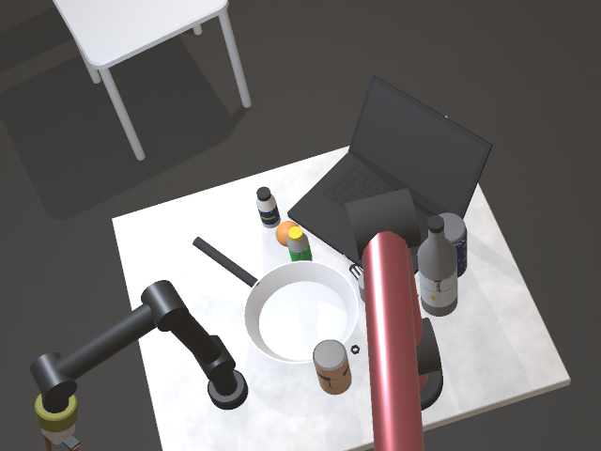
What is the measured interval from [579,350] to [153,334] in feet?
3.93

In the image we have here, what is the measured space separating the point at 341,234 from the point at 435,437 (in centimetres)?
72.6

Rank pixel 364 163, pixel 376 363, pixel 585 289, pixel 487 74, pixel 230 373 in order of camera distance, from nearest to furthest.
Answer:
1. pixel 376 363
2. pixel 230 373
3. pixel 364 163
4. pixel 585 289
5. pixel 487 74

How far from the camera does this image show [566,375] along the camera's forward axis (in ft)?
6.90

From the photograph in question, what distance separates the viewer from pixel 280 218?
93.89 inches

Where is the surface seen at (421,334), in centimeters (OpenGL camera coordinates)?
(22.1, -19.9, -196.8)

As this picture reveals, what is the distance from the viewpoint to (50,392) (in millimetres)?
1808

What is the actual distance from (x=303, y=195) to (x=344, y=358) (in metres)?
0.48

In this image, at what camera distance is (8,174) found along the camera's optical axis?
3419 millimetres

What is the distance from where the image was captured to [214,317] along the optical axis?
89.61 inches

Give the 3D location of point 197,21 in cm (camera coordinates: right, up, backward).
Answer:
(-29.2, 58.1, -305.0)

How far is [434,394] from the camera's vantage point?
6.827 feet

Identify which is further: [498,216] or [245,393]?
[498,216]

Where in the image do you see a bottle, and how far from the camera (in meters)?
(299, 245), 2.246 meters

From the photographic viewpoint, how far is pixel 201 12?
3053 millimetres

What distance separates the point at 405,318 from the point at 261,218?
0.69 meters

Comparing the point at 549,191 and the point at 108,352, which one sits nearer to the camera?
the point at 108,352

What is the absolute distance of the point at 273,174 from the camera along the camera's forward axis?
2.46 metres
